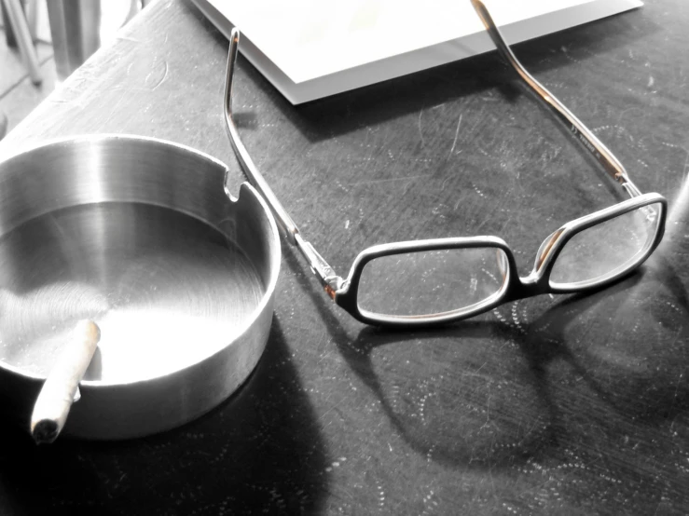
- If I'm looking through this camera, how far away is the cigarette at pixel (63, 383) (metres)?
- roughly 0.349 m
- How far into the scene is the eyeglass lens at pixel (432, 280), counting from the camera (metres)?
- roughly 0.455 m
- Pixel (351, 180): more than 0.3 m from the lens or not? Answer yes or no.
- yes
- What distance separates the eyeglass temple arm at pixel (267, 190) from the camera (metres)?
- roughly 0.471 m
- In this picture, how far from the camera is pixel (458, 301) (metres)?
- roughly 0.449 m
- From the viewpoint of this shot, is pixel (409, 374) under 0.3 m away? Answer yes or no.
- no
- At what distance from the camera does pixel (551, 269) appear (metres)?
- roughly 0.451 m
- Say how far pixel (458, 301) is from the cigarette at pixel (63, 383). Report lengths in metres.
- roughly 0.156 m
